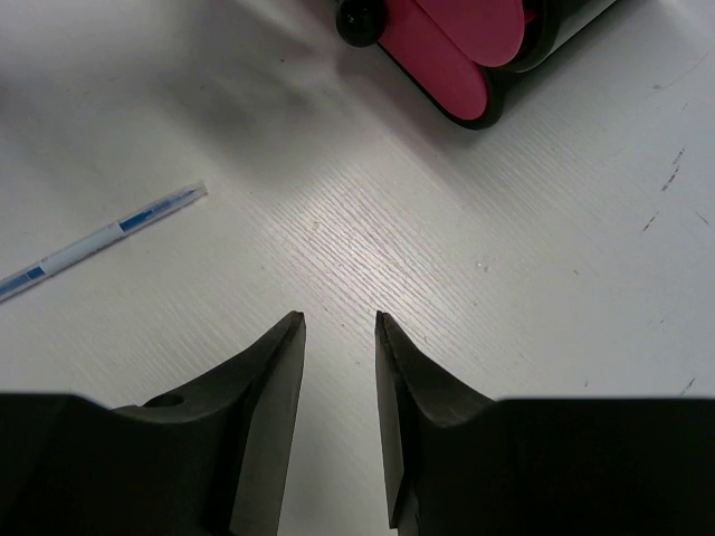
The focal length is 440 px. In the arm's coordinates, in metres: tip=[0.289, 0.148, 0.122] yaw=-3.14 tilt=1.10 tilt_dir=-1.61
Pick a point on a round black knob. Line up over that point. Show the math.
Round black knob: at (361, 19)
Going straight down, the gripper lands at: (333, 342)
Error right in the picture ~ 0.011 m
Error up in the picture ~ 0.178 m
Picture right, in the arm's axes = (cos(yaw), sin(yaw)) = (cos(-3.14), sin(-3.14)) = (-1.000, -0.002)
Picture up, in the arm's axes = (-sin(yaw), cos(yaw)) = (0.002, -1.000)
Move = error right * picture right + error up * picture up = 0.011 * (-1.000, -0.002) + 0.178 * (0.002, -1.000) = (-0.011, -0.178) m
Target = tip + move = (0.289, 0.148) + (-0.011, -0.178) = (0.278, -0.030) m
Distance to move = sqrt((-0.011)**2 + (-0.178)**2) = 0.178 m
Lined up already (within 0.02 m)? 0.178 >= 0.02, so no
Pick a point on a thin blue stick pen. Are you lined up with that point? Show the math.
Thin blue stick pen: at (123, 228)
Going straight down, the gripper lands at: (333, 342)
Error right in the picture ~ -0.125 m
Error up in the picture ~ 0.064 m
Picture right, in the arm's axes = (cos(yaw), sin(yaw)) = (cos(-3.14), sin(-3.14)) = (-1.000, -0.002)
Picture up, in the arm's axes = (-sin(yaw), cos(yaw)) = (0.002, -1.000)
Move = error right * picture right + error up * picture up = -0.125 * (-1.000, -0.002) + 0.064 * (0.002, -1.000) = (0.125, -0.064) m
Target = tip + move = (0.289, 0.148) + (0.125, -0.064) = (0.414, 0.084) m
Distance to move = sqrt(0.125**2 + (-0.064)**2) = 0.140 m
Lined up (within 0.02 m)? 0.140 >= 0.02, so no
